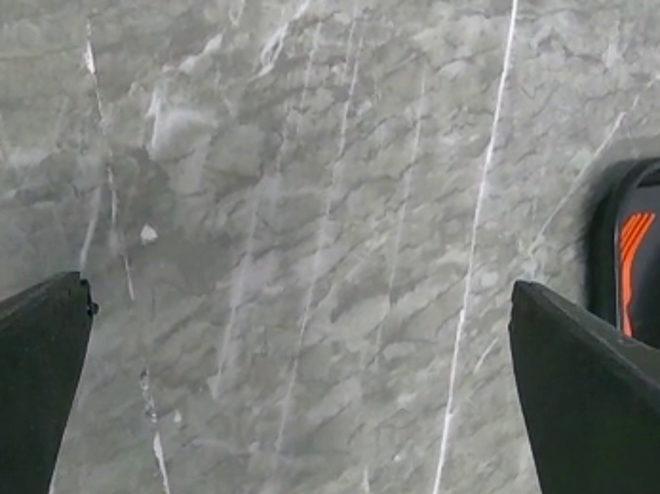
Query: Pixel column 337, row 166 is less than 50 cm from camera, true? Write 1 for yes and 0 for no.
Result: 1
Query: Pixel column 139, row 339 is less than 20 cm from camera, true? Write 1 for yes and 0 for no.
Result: 0
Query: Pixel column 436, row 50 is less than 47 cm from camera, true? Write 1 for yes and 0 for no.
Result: 1
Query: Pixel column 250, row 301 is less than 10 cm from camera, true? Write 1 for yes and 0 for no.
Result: 0
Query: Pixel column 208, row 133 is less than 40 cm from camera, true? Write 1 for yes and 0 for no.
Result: 1
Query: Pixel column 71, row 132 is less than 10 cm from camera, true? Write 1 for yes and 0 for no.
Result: 0
